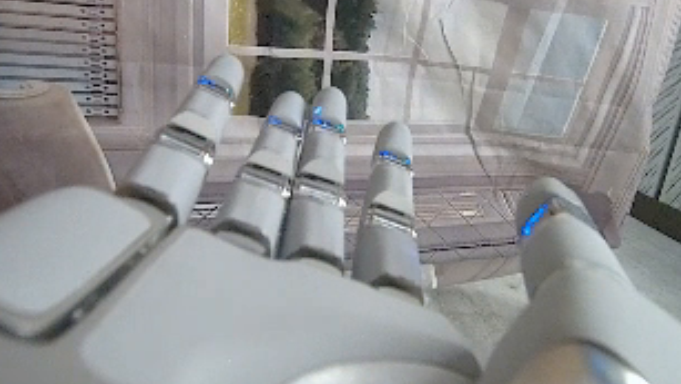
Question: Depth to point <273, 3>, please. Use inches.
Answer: 22.8 in

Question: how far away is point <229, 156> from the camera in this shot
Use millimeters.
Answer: 636 mm

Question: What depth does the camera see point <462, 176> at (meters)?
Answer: 0.756 m

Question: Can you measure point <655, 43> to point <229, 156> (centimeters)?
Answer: 61.1 cm

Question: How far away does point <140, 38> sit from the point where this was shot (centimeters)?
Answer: 55.4 cm

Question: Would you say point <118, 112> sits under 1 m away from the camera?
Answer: yes

